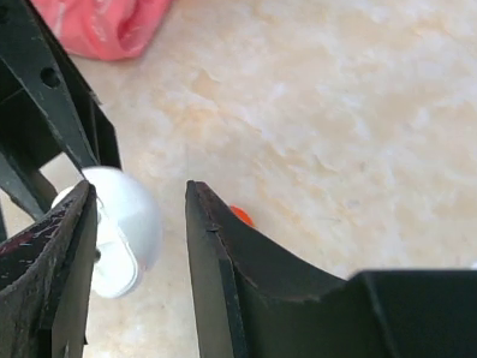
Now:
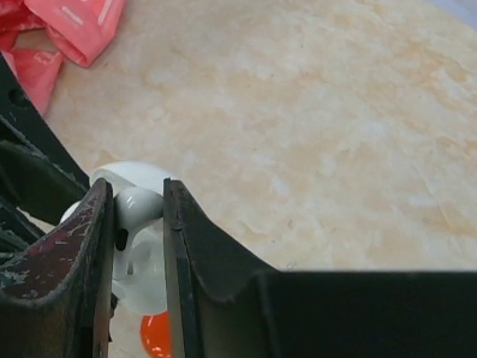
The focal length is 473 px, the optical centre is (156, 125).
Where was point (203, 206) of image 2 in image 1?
[282, 134]
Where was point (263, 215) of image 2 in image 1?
[338, 154]
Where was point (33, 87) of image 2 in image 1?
[150, 3]
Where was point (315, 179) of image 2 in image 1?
[402, 130]
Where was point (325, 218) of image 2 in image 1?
[400, 168]
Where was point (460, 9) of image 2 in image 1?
out of view
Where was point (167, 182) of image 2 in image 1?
on the gripper
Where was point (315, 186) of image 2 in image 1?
[400, 137]
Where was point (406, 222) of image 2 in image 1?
out of view
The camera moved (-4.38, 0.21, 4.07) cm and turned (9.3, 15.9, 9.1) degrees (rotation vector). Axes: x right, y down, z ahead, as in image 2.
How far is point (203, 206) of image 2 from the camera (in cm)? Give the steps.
Match in image 1: (282, 134)
Lens distortion: small
With the camera's turn undone = (282, 134) rotated by (-9.3, -15.9, -9.1) degrees = (155, 201)
Parallax in x = 155 − 203 = -48 px
Pixels from centre = 155 − 156 = -1 px
Depth = (focal length × move right − pixels from centre × move ahead) / parallax = (473 × (-4.38) − (-1) × 4.07) / (-48) = (-2071.74 − (-4.07)) / (-48) = -2067.67 / (-48) = 43.1 cm
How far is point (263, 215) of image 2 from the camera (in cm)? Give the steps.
Match in image 1: (338, 154)
Lens distortion: small
With the camera's turn undone = (338, 154) rotated by (-9.3, -15.9, -9.1) degrees = (209, 210)
Parallax in x = 209 − 263 = -54 px
Pixels from centre = 209 − 156 = 53 px
Depth = (focal length × move right − pixels from centre × move ahead) / parallax = (473 × (-4.38) − 53 × 4.07) / (-54) = (-2071.74 − 215.71) / (-54) = -2287.45 / (-54) = 42.4 cm
